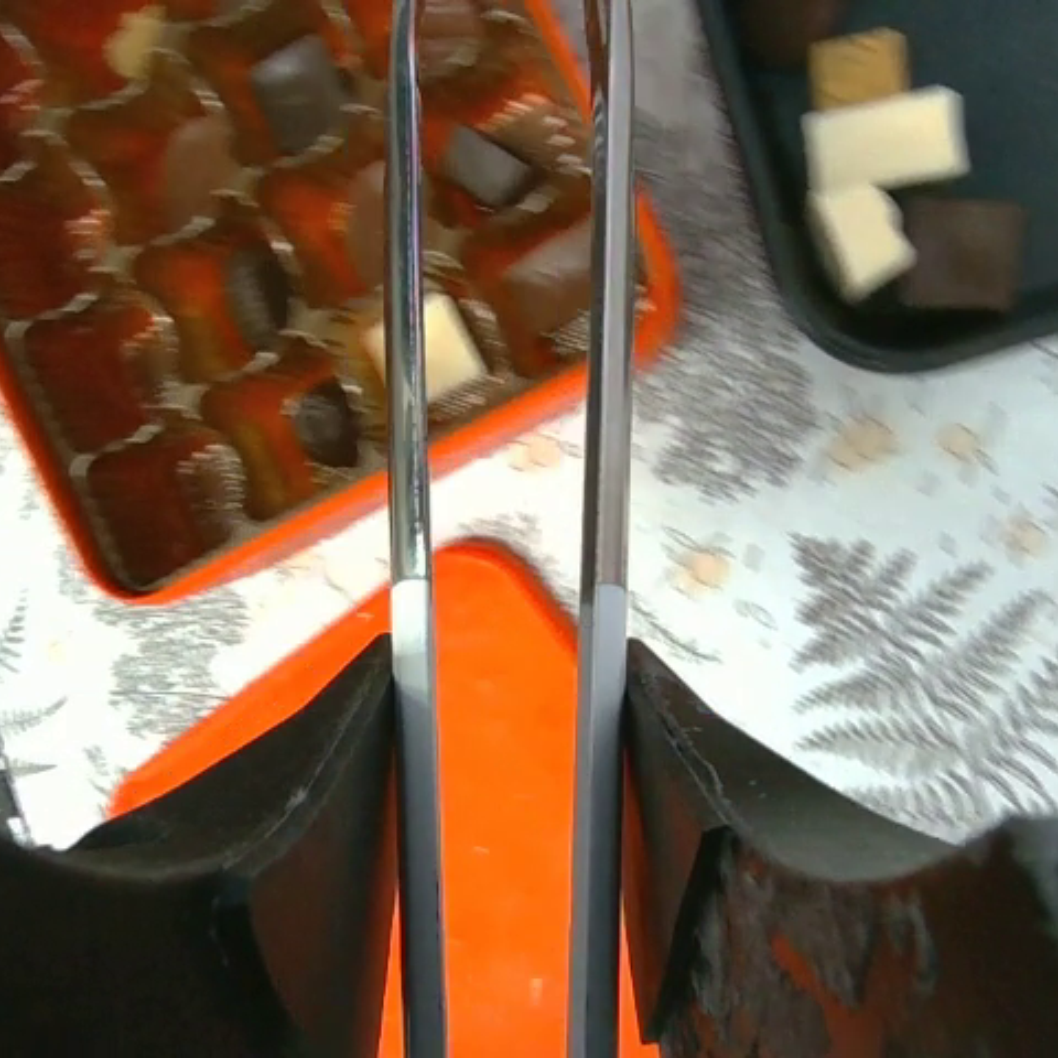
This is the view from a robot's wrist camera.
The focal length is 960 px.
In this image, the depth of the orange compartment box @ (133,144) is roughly 284 mm.
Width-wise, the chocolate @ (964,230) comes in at 26 mm.
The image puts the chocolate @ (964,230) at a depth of 244 mm.
